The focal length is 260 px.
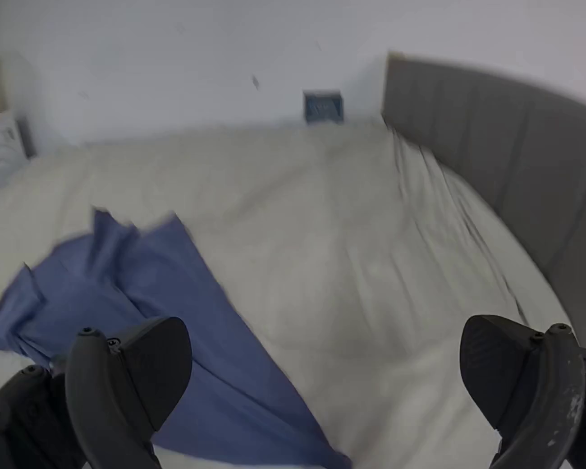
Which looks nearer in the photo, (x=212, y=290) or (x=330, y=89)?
(x=212, y=290)

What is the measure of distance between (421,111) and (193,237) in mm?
709

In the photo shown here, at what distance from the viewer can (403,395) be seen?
0.814 feet

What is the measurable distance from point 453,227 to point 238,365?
442 mm

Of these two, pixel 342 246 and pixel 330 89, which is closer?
pixel 342 246

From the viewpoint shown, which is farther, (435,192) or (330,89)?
(330,89)

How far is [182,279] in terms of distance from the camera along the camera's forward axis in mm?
387

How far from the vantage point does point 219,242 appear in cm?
46.5

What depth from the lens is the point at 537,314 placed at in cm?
25.4

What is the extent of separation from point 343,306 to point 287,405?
0.159 m

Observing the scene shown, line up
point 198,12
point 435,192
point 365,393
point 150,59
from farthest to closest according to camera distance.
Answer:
point 150,59
point 198,12
point 435,192
point 365,393

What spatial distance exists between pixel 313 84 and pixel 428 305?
1.022m

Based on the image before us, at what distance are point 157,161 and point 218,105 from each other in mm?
444

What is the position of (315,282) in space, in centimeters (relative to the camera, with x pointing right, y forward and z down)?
(3.3, 39.2, 7.5)

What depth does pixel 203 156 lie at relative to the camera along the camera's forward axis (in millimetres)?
779

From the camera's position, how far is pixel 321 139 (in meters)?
0.855

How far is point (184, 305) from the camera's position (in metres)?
0.352

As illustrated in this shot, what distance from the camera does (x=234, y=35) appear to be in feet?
2.773

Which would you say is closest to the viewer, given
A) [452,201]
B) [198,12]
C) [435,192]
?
[452,201]

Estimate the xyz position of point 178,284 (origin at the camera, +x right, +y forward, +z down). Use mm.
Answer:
(-180, 380, 82)

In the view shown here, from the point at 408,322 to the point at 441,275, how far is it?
0.358 feet

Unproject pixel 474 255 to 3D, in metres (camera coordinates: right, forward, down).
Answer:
(0.321, 0.382, 0.049)

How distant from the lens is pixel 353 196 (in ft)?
1.798
